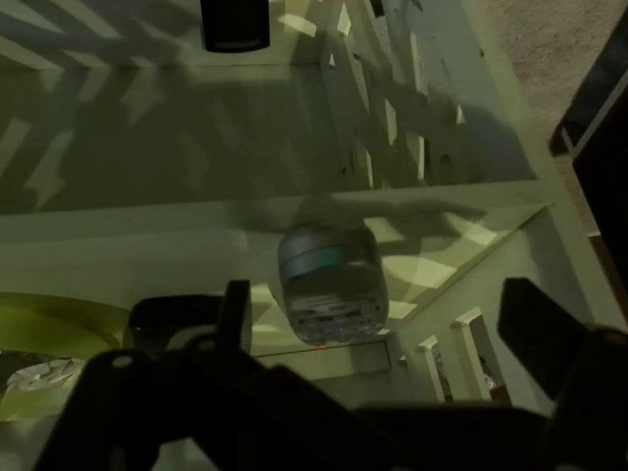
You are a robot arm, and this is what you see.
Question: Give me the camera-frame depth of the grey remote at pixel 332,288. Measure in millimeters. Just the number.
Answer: 173

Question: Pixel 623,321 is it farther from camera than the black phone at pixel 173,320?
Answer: No

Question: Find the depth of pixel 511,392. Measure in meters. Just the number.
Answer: 0.233

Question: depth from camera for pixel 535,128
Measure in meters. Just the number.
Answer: 0.214

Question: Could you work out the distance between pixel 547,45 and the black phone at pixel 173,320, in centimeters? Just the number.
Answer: 126.9

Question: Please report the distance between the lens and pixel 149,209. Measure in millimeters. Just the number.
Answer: 167

